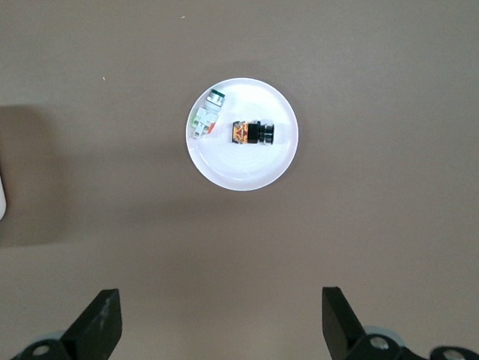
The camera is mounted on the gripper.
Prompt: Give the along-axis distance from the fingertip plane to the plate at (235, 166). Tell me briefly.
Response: 42.8 cm along the approach axis.

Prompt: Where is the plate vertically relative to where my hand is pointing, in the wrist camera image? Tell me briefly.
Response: Just 1.7 cm up.

